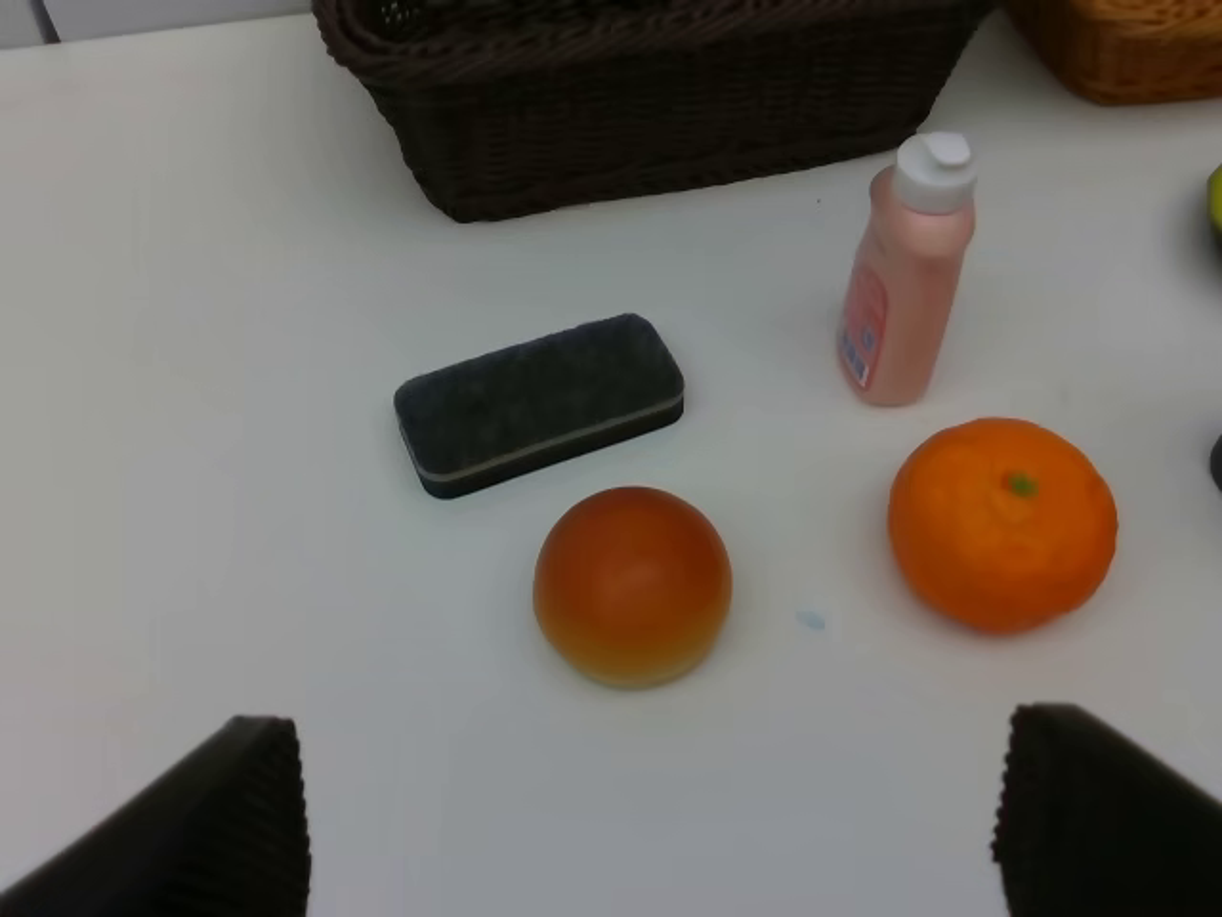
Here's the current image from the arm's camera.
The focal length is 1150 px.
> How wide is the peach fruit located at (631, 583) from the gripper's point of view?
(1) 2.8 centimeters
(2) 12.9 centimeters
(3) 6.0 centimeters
(3) 6.0 centimeters
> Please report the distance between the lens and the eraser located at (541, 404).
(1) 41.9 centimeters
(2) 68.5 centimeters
(1) 41.9 centimeters
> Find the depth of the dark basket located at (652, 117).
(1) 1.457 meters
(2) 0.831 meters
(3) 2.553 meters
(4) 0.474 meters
(4) 0.474 meters
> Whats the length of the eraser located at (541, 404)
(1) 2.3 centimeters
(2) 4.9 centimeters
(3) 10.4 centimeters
(3) 10.4 centimeters
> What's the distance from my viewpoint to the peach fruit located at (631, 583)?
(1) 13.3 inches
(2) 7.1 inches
(1) 13.3 inches
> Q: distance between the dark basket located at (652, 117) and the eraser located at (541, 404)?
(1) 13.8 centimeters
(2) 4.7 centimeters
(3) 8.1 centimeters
(1) 13.8 centimeters
